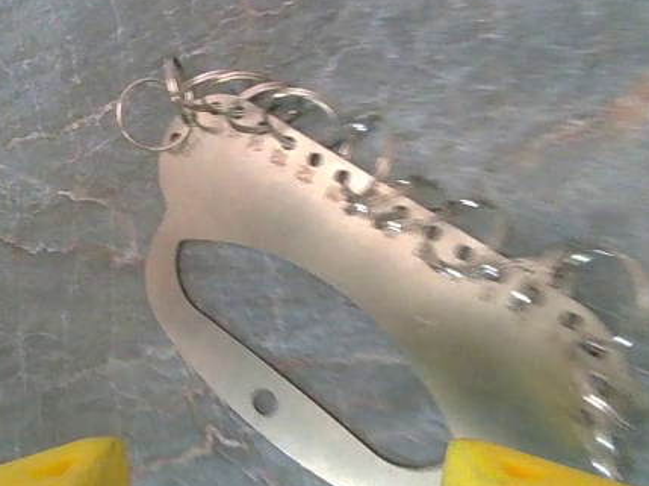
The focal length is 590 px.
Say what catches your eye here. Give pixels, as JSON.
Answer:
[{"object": "keyring", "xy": [294, 209]}]

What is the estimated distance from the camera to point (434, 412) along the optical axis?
16.1cm

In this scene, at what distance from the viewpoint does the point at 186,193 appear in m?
0.190

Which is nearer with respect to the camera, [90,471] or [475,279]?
[90,471]

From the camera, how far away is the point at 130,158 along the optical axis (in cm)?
19.9

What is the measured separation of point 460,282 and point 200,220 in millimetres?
83

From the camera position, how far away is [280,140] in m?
0.178

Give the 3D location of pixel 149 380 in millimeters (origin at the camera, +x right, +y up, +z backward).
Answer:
(-59, -46, -194)

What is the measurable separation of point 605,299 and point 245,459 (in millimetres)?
112

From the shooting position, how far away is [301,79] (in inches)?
6.97

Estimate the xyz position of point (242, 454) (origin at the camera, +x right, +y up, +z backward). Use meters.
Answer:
(-0.025, -0.065, -0.181)

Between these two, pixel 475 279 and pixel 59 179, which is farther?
pixel 59 179

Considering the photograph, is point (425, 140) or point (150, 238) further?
point (150, 238)

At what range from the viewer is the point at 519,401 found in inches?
6.04

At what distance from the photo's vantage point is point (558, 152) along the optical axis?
151 millimetres

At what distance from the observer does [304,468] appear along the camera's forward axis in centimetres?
17.4

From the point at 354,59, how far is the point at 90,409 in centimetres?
14.8

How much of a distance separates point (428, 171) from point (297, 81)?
49 millimetres
